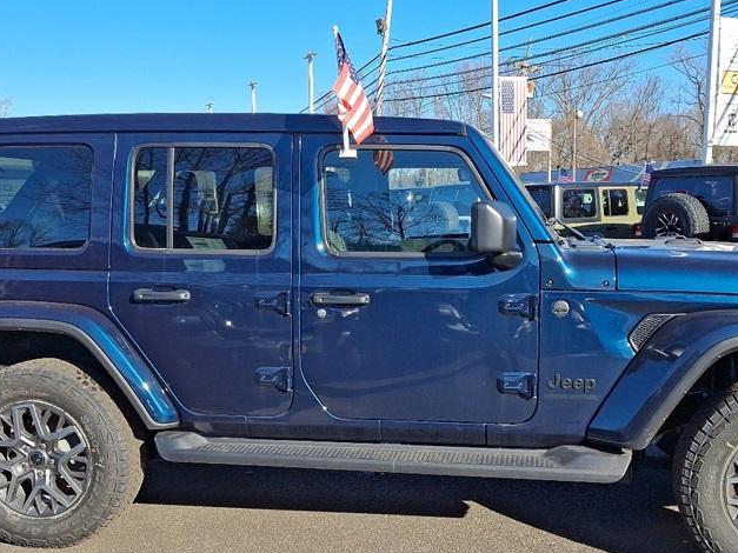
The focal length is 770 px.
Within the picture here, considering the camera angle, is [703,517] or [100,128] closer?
[703,517]

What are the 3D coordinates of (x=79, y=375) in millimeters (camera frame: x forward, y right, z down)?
(3779, -1399, 485)

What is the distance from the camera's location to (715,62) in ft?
48.5

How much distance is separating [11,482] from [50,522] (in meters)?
0.28

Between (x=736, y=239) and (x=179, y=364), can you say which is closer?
(x=179, y=364)

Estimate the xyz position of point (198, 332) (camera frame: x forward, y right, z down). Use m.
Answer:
(3.68, -0.80, 0.27)

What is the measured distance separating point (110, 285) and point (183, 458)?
35.3 inches

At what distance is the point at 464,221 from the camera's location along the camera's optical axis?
358 cm

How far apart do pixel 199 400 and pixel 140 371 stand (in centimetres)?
31

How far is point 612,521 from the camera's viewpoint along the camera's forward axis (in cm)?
393

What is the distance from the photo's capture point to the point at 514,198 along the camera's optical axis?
354 cm

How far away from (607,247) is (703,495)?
120 centimetres

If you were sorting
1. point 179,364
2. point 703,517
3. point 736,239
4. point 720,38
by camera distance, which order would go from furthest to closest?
1. point 720,38
2. point 736,239
3. point 179,364
4. point 703,517

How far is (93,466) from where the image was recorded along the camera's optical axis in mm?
3684

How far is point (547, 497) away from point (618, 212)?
1269 centimetres

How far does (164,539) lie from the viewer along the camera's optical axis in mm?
3841

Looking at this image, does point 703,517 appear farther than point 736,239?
No

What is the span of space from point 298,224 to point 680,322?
177 cm

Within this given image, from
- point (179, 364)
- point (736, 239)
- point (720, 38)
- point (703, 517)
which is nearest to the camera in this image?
point (703, 517)

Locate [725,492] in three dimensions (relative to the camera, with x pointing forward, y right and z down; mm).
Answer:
(3172, 1516, 917)

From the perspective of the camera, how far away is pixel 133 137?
12.6 feet

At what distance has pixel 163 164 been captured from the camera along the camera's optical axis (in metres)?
3.81

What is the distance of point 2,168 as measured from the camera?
13.1 feet
